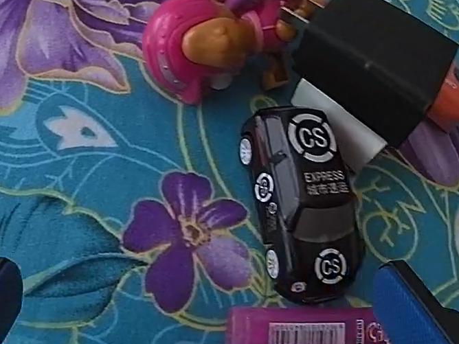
Taking max over x of the image's centre point and the black toy car @ <302, 191>, which would be picked, the centre or the object?
a) the centre
b) the object
=> b)
Reading the picture upward from its lower edge, which comes last, the purple lighter @ <264, 336> or the black toy car @ <302, 191>?
a) the black toy car
b) the purple lighter
=> a)
